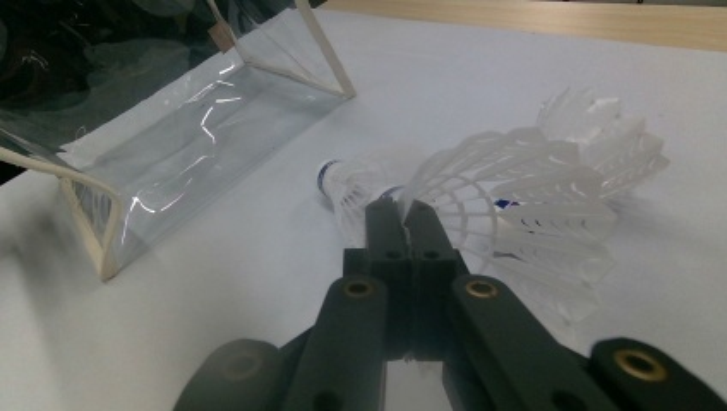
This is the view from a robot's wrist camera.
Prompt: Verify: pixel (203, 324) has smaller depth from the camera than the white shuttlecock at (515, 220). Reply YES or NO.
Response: NO

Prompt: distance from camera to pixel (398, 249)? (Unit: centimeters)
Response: Approx. 8.5 centimeters

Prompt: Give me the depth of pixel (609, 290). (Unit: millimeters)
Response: Approx. 162 millimeters

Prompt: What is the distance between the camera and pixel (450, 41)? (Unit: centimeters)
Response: Approx. 34.9 centimeters

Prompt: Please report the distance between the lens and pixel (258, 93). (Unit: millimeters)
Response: Approx. 395 millimeters

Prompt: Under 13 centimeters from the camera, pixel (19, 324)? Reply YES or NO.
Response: NO

